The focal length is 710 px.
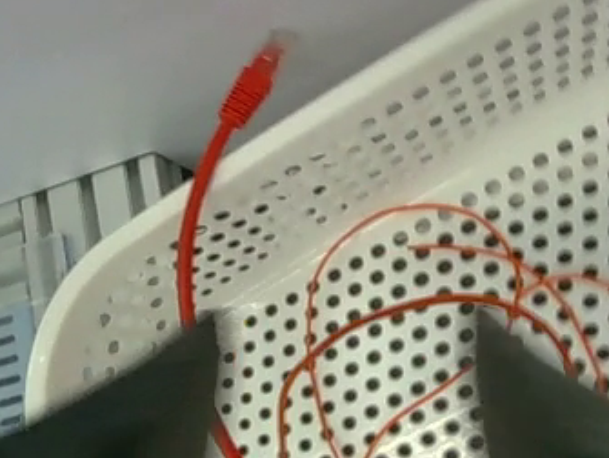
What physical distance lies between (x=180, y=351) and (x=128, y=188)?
0.285 m

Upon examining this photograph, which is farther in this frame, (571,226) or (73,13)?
(571,226)

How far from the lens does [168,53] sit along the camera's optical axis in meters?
0.290

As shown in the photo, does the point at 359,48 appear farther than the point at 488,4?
Yes

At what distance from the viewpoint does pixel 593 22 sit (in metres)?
0.266

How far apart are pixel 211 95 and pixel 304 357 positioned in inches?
5.11

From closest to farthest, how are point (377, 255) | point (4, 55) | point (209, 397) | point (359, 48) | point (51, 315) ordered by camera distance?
point (209, 397) < point (4, 55) < point (51, 315) < point (359, 48) < point (377, 255)

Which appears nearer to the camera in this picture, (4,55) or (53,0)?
(53,0)

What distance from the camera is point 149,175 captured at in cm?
38.6

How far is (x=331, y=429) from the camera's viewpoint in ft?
1.072

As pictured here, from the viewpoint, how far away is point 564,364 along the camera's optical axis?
29.4 cm

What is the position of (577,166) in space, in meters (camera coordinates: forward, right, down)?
(0.304, 0.119, -0.027)

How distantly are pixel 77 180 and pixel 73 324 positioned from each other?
5.14 inches

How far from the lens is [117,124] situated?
34.4 cm

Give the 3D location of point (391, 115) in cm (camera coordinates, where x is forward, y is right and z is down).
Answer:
(27.6, 3.4, -4.4)

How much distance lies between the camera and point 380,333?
328 millimetres

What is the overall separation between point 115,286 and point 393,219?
0.127 metres

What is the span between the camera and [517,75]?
0.281 m

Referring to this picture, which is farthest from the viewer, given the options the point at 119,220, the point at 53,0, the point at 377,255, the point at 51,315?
the point at 119,220

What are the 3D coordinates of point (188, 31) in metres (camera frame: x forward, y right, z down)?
(0.277, -0.045, -0.076)

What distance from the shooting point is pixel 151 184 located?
0.385 metres

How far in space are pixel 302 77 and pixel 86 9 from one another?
0.106 metres

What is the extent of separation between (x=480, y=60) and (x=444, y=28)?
0.024m
